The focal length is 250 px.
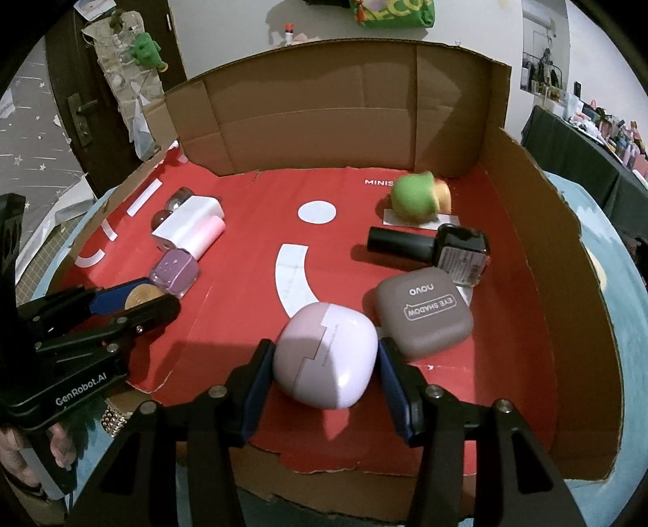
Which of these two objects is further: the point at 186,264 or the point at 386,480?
the point at 186,264

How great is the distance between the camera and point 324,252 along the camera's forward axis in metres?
0.175

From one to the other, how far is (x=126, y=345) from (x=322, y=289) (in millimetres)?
122

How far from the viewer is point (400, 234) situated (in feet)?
0.477

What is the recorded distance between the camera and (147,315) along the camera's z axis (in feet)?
0.407

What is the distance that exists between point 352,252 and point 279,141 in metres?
0.157

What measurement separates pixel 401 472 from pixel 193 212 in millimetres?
233

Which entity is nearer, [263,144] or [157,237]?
[157,237]

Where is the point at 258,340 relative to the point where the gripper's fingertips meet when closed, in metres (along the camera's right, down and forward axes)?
(-0.040, -0.002, 0.009)

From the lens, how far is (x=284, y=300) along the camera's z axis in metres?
0.153

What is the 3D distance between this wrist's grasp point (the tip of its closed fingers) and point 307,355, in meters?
0.029

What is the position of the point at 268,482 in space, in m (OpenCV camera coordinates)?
(-0.023, 0.081, 0.074)

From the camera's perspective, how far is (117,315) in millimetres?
108

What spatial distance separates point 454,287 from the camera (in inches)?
4.89

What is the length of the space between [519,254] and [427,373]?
96 millimetres

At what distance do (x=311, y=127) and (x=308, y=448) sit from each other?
260 millimetres

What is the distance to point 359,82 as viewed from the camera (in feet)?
0.546

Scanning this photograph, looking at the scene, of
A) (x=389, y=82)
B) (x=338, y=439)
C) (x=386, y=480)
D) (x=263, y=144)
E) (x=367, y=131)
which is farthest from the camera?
(x=263, y=144)

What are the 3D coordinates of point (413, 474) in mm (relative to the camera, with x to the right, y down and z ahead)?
(40, 86, 81)

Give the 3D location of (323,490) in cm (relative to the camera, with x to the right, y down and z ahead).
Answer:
(-0.1, 8.1, 7.1)

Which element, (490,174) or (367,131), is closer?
(490,174)

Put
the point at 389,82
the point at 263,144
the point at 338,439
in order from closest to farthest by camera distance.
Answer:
the point at 338,439, the point at 389,82, the point at 263,144

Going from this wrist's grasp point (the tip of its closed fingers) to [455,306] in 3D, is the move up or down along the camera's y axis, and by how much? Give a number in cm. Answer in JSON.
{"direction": "up", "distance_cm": 2.3}

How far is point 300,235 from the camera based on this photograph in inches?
7.40

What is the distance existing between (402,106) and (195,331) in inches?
9.77

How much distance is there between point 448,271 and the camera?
137 millimetres

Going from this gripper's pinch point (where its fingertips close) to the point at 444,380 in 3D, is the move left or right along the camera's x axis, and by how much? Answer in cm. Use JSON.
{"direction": "right", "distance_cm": 6.1}
